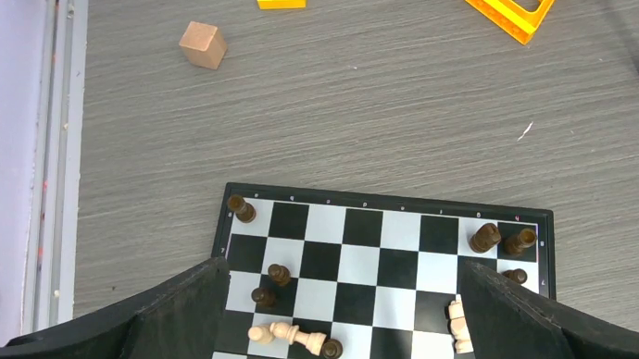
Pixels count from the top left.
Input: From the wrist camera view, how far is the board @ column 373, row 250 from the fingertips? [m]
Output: 0.183 metres.
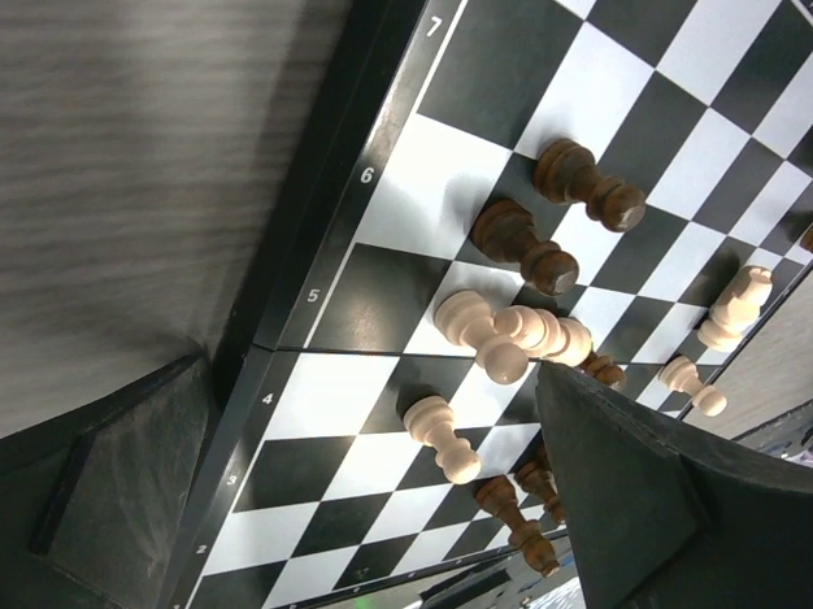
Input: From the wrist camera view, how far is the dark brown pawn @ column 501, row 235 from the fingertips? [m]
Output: 0.050 metres.
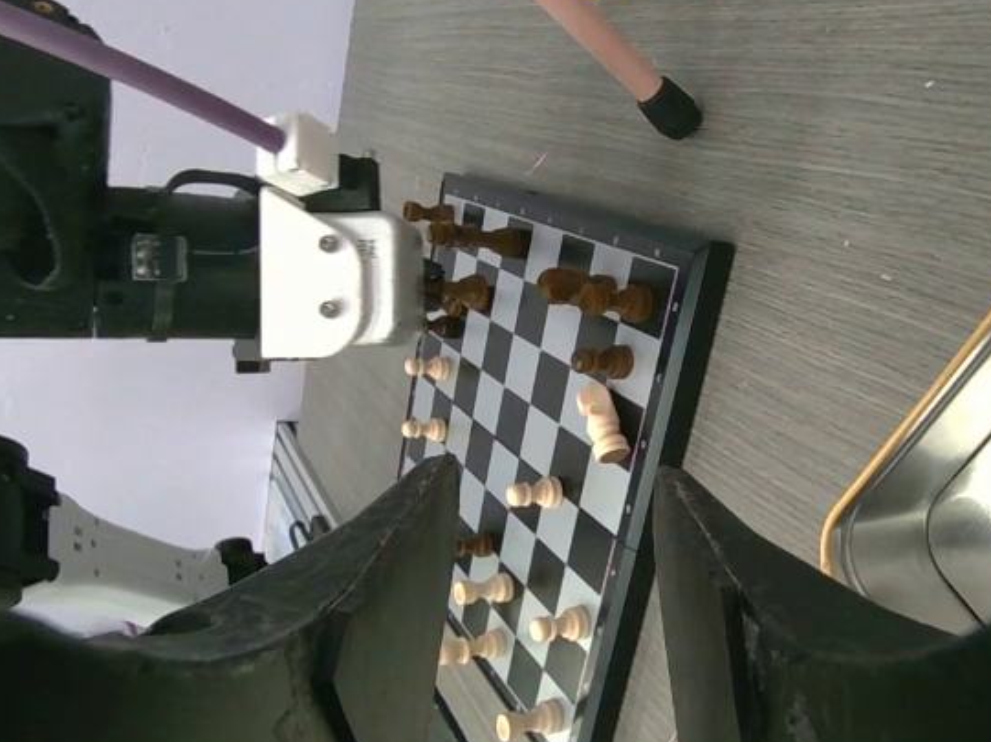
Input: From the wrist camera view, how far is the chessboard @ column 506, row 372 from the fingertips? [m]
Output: 0.317 metres.
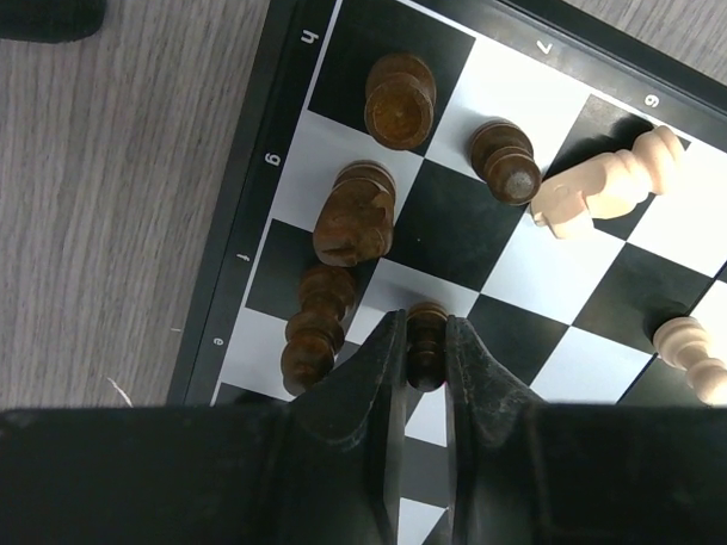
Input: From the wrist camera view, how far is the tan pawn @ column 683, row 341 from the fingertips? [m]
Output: 0.079 metres.
